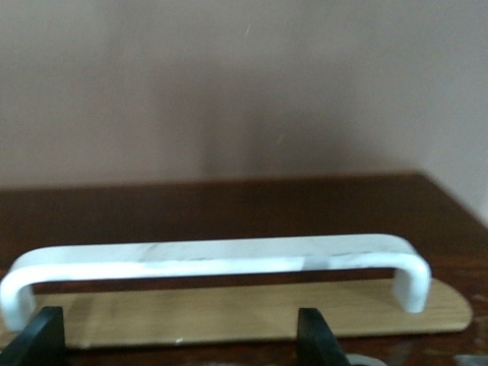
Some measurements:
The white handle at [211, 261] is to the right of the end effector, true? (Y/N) Y
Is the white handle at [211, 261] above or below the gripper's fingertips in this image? above
